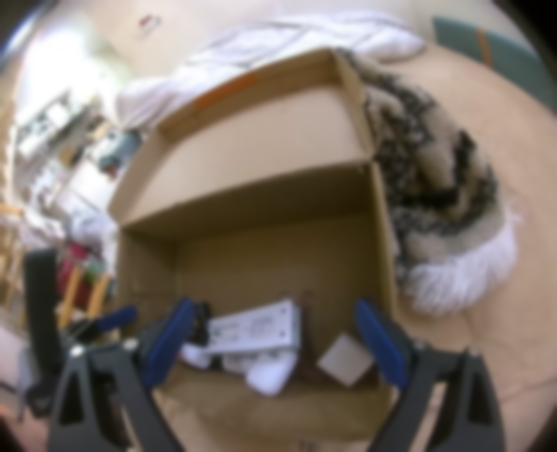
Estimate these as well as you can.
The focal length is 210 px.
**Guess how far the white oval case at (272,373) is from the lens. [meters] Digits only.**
0.167

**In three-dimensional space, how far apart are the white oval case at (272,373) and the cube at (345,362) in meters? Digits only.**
0.067

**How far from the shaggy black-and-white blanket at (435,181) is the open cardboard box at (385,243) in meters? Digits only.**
0.130

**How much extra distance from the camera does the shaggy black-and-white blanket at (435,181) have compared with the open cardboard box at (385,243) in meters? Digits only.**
0.059

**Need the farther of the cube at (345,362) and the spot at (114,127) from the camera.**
spot at (114,127)

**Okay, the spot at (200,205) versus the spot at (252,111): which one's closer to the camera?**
spot at (200,205)

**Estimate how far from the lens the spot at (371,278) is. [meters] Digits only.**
0.189

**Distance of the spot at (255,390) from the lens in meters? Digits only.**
0.173

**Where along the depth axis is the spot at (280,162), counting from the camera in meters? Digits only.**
0.139

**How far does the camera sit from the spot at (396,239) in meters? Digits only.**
0.194

